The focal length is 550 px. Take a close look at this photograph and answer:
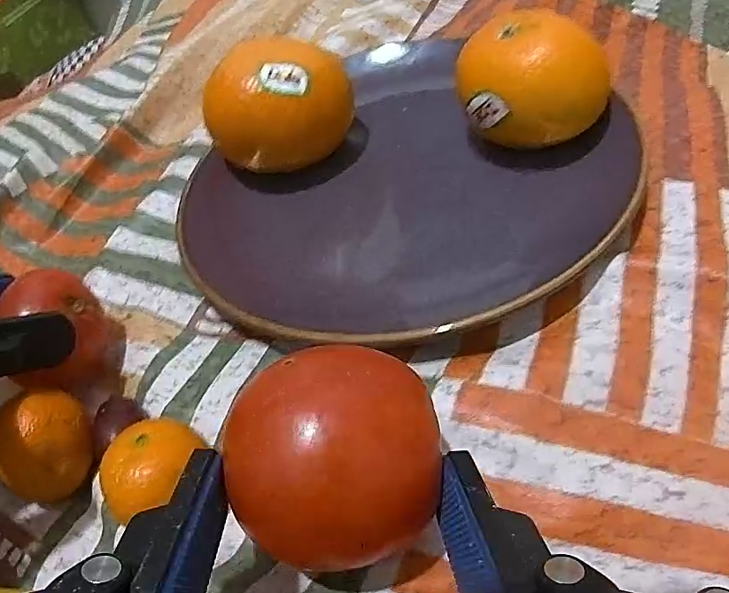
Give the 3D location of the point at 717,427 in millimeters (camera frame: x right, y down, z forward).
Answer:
(101, 35, 129)

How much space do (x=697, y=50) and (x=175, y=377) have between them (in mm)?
343

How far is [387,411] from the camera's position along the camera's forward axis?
10.1 cm

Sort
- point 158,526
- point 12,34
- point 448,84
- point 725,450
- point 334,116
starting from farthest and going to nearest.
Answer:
point 12,34, point 448,84, point 334,116, point 725,450, point 158,526

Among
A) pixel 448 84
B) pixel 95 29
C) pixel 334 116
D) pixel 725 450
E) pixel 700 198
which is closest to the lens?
pixel 725 450

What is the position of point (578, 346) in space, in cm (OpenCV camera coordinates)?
(6.2, 1.4, 14.9)

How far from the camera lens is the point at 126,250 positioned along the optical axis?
0.230 meters

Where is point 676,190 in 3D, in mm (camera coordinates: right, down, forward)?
(119, -42, 182)

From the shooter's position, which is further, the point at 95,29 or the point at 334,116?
the point at 95,29

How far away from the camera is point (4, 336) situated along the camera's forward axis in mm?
140

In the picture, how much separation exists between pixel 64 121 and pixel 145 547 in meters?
0.388

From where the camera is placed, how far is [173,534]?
0.267ft

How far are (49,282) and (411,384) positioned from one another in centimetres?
13.9

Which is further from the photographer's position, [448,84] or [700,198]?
[448,84]

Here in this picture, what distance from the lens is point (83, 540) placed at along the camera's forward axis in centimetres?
14.2

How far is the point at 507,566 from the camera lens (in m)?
0.076

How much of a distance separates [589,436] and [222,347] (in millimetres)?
123

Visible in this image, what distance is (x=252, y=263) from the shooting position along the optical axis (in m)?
0.205

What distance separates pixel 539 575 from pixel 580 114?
168mm

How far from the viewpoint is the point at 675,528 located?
0.114m

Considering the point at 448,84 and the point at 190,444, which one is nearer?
the point at 190,444

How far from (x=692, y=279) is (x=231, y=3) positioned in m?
0.366

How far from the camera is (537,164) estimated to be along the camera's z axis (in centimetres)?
20.5
